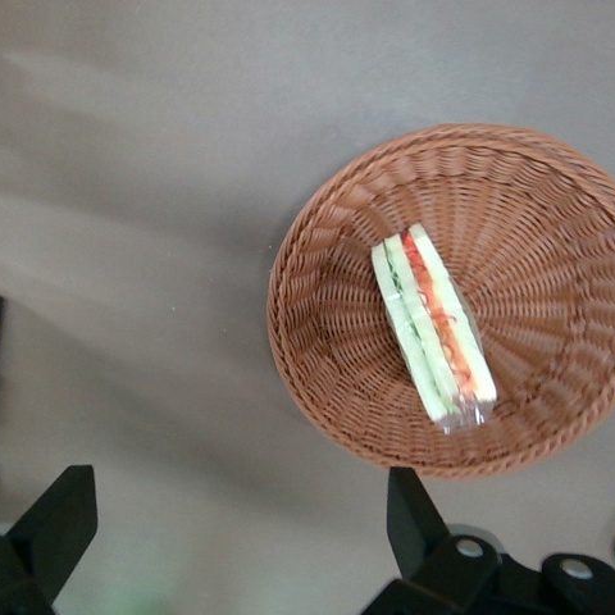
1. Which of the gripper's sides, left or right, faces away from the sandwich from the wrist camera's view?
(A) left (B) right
A
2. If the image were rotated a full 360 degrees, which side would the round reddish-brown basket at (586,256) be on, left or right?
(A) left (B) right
B
